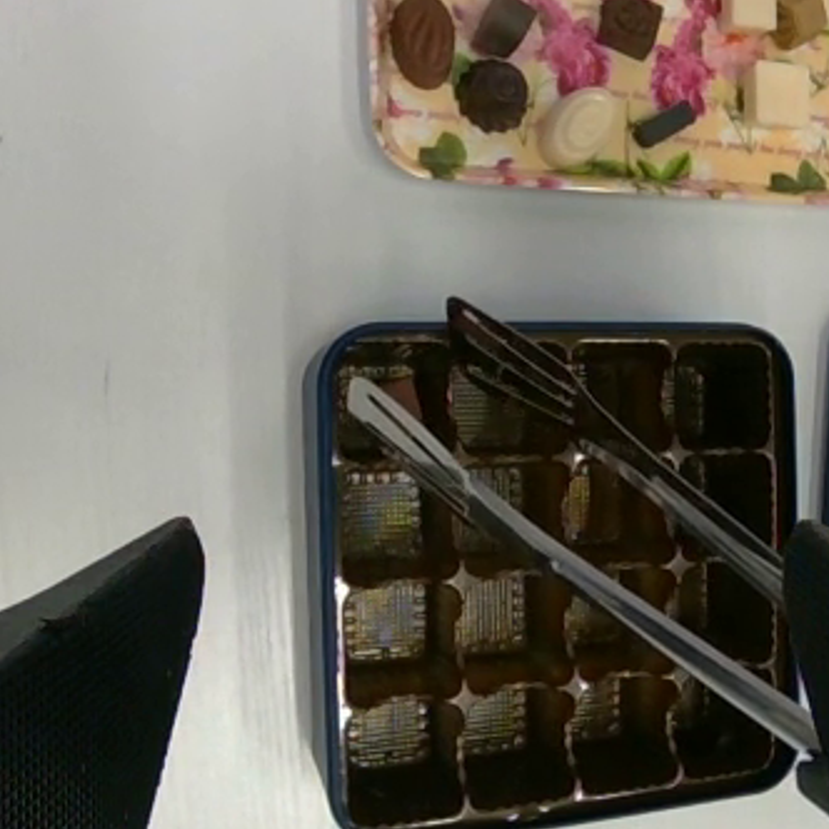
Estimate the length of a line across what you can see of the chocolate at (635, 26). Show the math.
Physical span ≈ 2.6 cm
Edges: (599, 19), (658, 31)
Span in the image = √((658 − 599)² + (31 − 19)²) = 60 px
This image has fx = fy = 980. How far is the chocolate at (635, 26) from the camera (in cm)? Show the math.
Distance = focal length × physical span ÷ span in the image = 980 × 2.6 ÷ 60 = 42.5 cm
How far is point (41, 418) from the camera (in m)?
0.350
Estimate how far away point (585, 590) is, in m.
0.380
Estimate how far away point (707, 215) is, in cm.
43.3
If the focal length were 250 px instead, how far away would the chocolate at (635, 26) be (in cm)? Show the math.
Distance = focal length × physical span ÷ span in the image = 250 × 2.6 ÷ 60 = 10.8 cm
